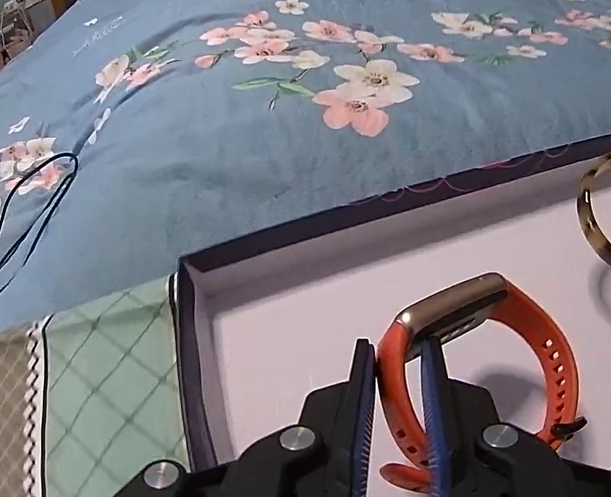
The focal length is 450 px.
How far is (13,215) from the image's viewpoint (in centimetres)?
51.9

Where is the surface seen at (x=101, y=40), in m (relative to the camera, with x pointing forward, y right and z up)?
(0.789, -0.445, 0.418)

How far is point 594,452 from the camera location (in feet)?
0.425

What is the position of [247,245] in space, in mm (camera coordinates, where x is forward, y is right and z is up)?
(204, -27, 1)

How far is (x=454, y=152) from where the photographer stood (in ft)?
1.245

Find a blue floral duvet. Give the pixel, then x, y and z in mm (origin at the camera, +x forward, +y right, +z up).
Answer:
(317,24), at (649, 7, 353)

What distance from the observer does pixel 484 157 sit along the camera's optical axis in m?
0.375

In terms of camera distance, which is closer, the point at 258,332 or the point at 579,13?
the point at 258,332

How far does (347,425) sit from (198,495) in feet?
0.113

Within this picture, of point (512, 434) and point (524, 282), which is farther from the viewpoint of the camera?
point (524, 282)

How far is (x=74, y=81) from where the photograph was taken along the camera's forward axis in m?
0.731

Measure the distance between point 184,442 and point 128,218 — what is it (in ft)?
0.813

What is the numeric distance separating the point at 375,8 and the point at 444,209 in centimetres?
67.8

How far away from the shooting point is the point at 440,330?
0.120 meters

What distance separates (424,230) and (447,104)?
264 millimetres

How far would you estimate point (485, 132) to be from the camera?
38.8 centimetres

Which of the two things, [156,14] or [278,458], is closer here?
[278,458]

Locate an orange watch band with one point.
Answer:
(543, 351)

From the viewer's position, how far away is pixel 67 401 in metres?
0.193

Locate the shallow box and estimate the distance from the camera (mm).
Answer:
(260, 321), 204 mm
